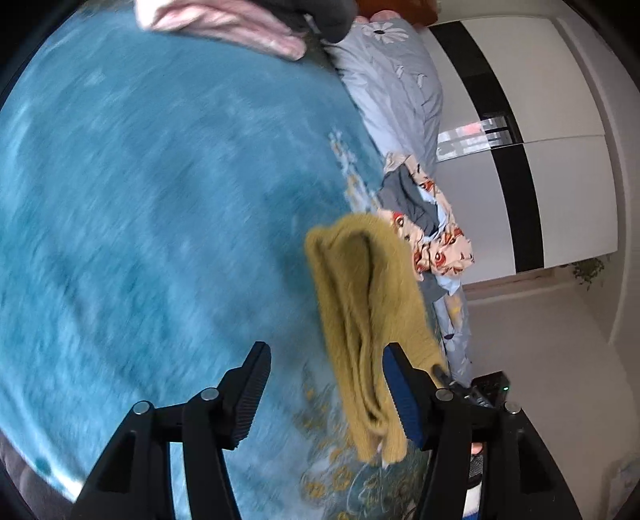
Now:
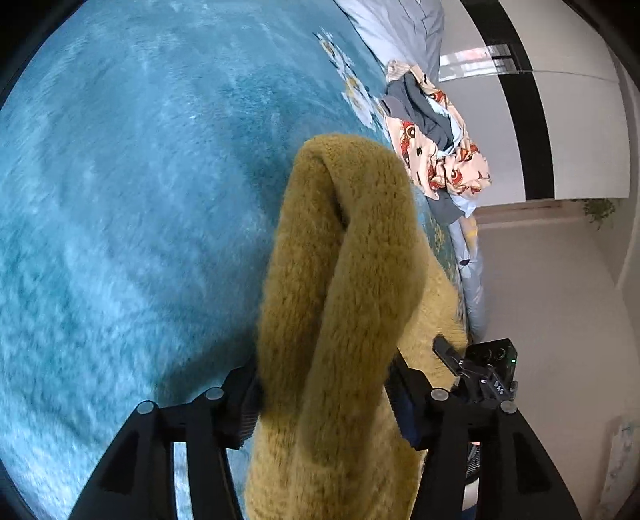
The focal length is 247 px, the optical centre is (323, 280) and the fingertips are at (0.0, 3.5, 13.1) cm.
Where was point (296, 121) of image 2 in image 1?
[307, 223]
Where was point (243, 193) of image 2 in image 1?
[274, 276]
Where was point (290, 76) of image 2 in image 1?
[305, 183]
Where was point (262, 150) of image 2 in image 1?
[285, 245]
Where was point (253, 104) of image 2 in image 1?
[281, 210]
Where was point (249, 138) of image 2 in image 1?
[278, 237]
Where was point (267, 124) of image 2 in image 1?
[288, 227]
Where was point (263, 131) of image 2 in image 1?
[286, 232]
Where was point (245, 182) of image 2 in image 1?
[275, 269]
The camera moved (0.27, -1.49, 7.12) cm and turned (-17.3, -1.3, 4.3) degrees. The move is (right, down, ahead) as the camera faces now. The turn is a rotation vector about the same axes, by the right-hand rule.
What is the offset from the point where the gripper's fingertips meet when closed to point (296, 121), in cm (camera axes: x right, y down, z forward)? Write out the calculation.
In image 1: (307, 223)
Lens distortion: too large to triangulate
Estimated depth ≈ 15.2 cm
Right of the camera ≈ -2.0 cm
Down from the camera ≈ -11.6 cm
Offset = (right, down, depth) - fingertips = (-2.0, -11.6, 15.2) - (0.0, 3.5, 13.1) = (-2.0, -15.1, 2.1) cm
Would closing now pinch that exact spot? no
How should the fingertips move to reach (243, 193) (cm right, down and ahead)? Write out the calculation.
In image 1: (274, 276)
Lens distortion: too large to triangulate
Estimated depth ≈ 11.4 cm
Right of the camera ≈ -4.1 cm
Down from the camera ≈ -4.4 cm
Offset = (right, down, depth) - fingertips = (-4.1, -4.4, 11.4) - (0.0, 3.5, 13.1) = (-4.1, -7.9, -1.7) cm
Would closing now pinch that exact spot? no
